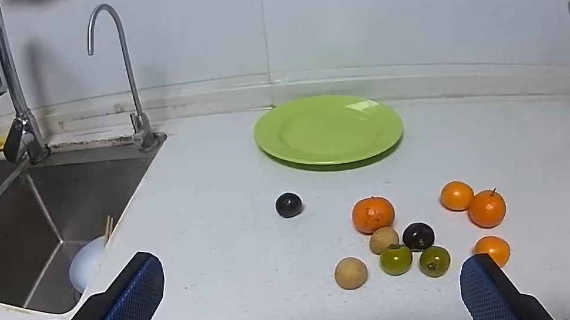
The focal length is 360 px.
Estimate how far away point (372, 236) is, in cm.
33.0
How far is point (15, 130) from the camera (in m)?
0.473
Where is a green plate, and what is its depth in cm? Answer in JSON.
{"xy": [328, 131], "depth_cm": 54.8}
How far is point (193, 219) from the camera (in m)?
0.392
